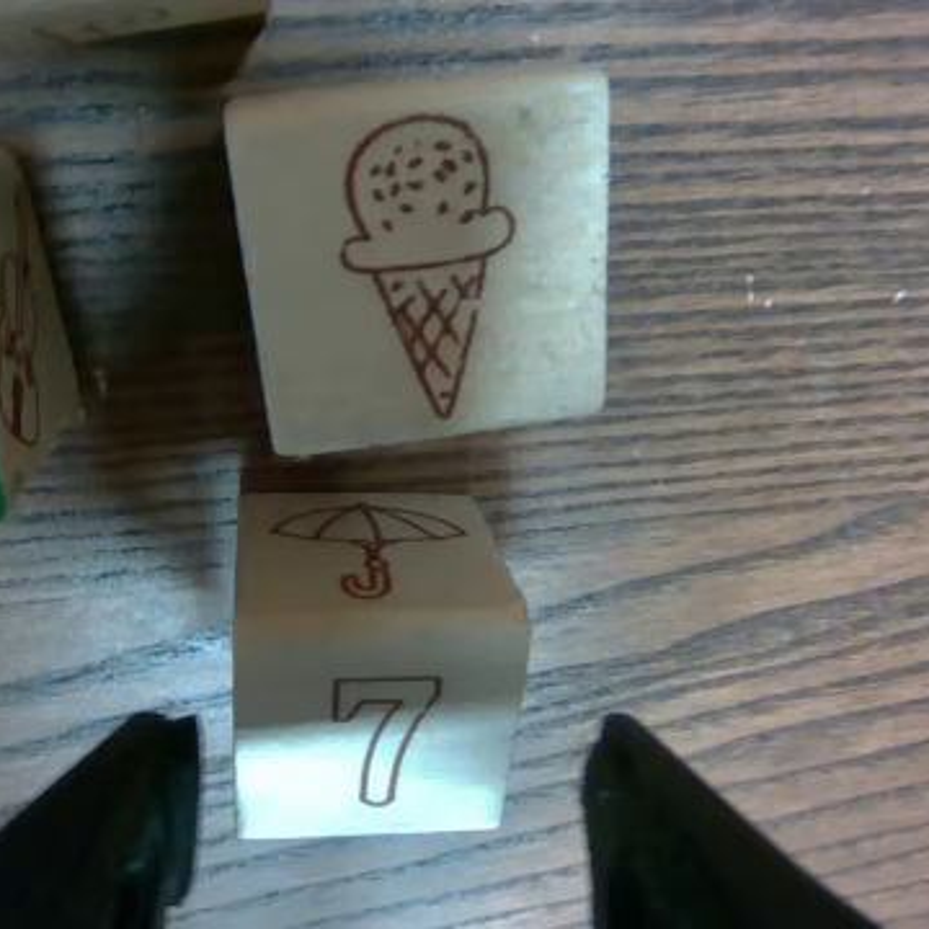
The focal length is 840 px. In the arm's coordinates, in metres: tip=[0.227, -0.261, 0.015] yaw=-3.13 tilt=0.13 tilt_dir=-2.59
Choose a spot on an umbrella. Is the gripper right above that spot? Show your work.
Umbrella: at (375, 659)
Going straight down, the gripper lands at: (356, 764)
Offset right in the picture ≈ 0.001 m
Offset up in the picture ≈ 0.017 m
Picture right, in the arm's axes = (cos(yaw), sin(yaw)) = (cos(-3.13), sin(-3.13)) = (-1.000, -0.012)
Picture up, in the arm's axes = (-sin(yaw), cos(yaw)) = (0.012, -1.000)
Move = offset right × picture right + offset up × picture up = 0.001 × (-1.000, -0.012) + 0.017 × (0.012, -1.000) = (-0.001, -0.017) m
New position = tip + move = (0.227, -0.261) + (-0.001, -0.017) = (0.226, -0.278) m
Length of the move = √((-0.001)² + (-0.017)²) = 0.017 m
Lined up (within 0.02 m)? 0.017 < 0.02, so yes
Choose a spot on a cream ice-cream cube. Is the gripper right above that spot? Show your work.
Cream ice-cream cube: at (419, 259)
Going straight down, the gripper lands at: (356, 764)
Offset right in the picture ≈ 0.004 m
Offset up in the picture ≈ 0.057 m
Picture right, in the arm's axes = (cos(yaw), sin(yaw)) = (cos(-3.13), sin(-3.13)) = (-1.000, -0.012)
Picture up, in the arm's axes = (-sin(yaw), cos(yaw)) = (0.012, -1.000)
Move = offset right × picture right + offset up × picture up = 0.004 × (-1.000, -0.012) + 0.057 × (0.012, -1.000) = (-0.003, -0.057) m
New position = tip + move = (0.227, -0.261) + (-0.003, -0.057) = (0.224, -0.318) m
Length of the move = √((-0.003)² + (-0.057)²) = 0.057 m
Lined up (within 0.02 m)? 0.057 ≥ 0.02, so no
